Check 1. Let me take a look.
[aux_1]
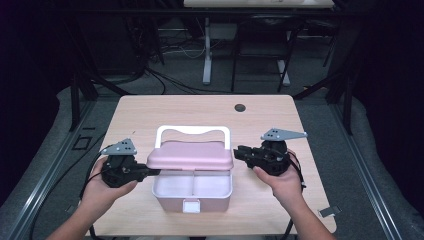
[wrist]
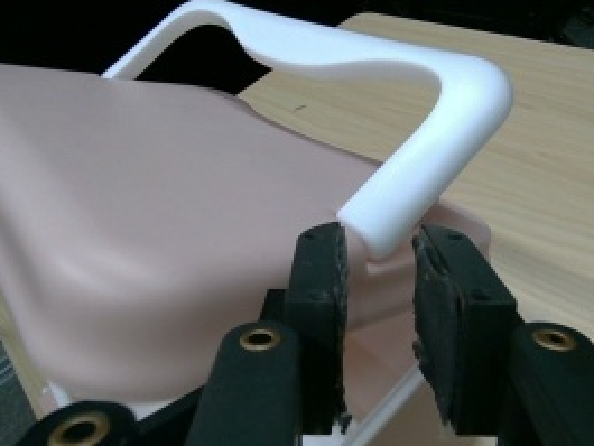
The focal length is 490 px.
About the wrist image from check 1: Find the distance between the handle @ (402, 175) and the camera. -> about 137 millimeters
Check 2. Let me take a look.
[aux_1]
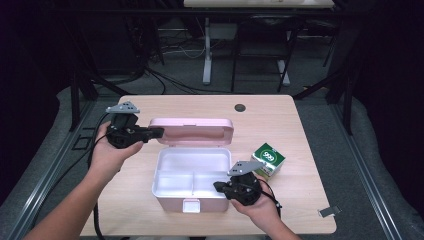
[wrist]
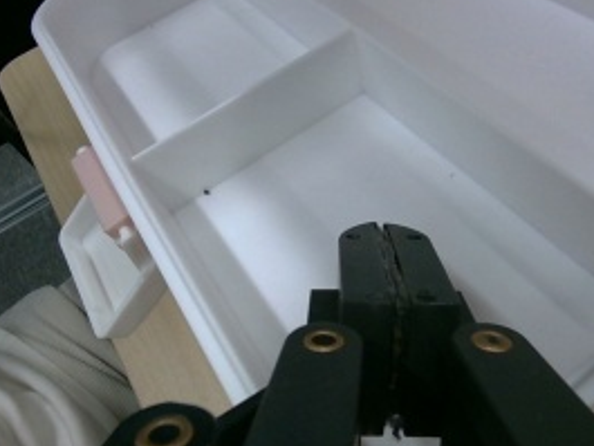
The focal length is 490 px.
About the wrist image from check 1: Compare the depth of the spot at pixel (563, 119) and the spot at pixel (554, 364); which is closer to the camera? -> the spot at pixel (554, 364)
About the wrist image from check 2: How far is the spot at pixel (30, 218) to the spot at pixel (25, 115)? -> about 890 millimeters
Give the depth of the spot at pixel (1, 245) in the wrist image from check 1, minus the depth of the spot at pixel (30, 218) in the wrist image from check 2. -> -1021 millimeters
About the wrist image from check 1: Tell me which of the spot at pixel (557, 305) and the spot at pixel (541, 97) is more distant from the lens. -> the spot at pixel (541, 97)
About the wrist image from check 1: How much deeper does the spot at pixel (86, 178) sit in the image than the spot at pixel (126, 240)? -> about 43 millimeters
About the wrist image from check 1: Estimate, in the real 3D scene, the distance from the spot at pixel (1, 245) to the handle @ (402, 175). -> about 121 millimeters
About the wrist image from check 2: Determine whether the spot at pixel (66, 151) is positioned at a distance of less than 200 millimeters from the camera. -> nope
